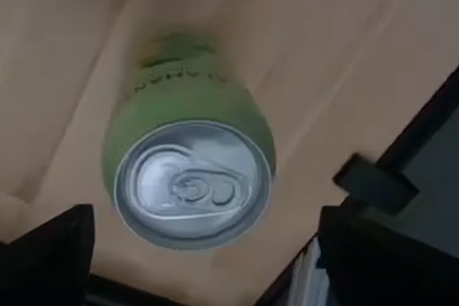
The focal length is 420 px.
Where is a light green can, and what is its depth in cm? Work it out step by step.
Position in the image: (187, 145)
Edge pixels: (108, 190), (255, 103)
Size in the image = √((255 - 108)² + (190 - 103)²) = 171 px
Actual size ≈ 5.9 cm
Depth = focal length · actual size / size in the image = 420 · 5.9 / 171 = 14.5 cm
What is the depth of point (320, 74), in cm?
25.3
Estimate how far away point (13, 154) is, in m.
0.272
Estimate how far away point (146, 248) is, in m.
0.315
